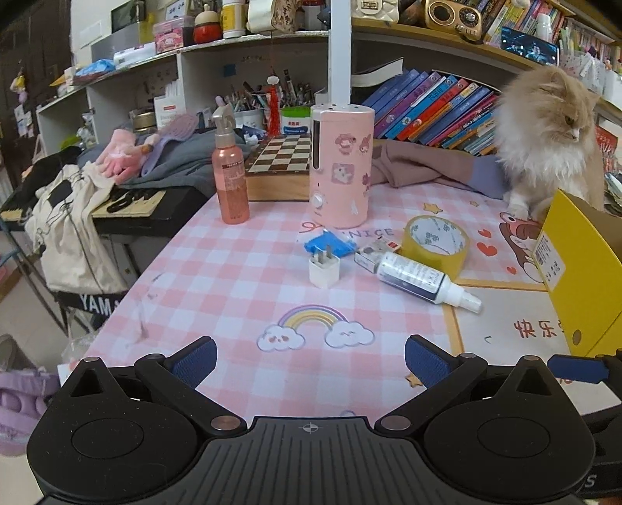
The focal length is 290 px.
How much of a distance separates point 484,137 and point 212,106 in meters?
0.768

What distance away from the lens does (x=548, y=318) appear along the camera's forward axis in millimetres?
266

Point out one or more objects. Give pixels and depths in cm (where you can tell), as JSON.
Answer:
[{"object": "fluffy cat", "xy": [552, 140]}, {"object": "white charger plug", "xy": [324, 266], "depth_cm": 29.9}, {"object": "white spray bottle", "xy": [424, 281], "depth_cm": 28.0}, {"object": "pink pump bottle", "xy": [230, 175], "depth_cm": 36.5}, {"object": "brown cloth", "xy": [420, 165], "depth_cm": 53.8}, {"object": "open yellow box", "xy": [583, 272]}]

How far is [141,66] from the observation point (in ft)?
1.980

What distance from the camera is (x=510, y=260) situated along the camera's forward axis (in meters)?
0.352

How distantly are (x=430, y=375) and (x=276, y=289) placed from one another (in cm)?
22.2

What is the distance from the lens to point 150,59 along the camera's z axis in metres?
0.551

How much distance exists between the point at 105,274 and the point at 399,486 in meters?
0.655

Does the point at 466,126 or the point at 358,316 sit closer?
the point at 358,316

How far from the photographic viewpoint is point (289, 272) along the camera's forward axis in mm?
332

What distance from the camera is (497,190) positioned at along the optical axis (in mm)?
506

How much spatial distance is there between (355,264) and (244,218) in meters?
0.181

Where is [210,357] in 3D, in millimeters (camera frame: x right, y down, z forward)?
(-47, 41, 123)

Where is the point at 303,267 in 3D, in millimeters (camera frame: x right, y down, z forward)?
(-11, -1, 339)

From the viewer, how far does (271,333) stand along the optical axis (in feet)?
0.871

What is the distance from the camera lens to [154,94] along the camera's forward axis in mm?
818

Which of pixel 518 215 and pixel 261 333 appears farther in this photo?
pixel 518 215

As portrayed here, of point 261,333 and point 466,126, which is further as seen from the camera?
point 466,126
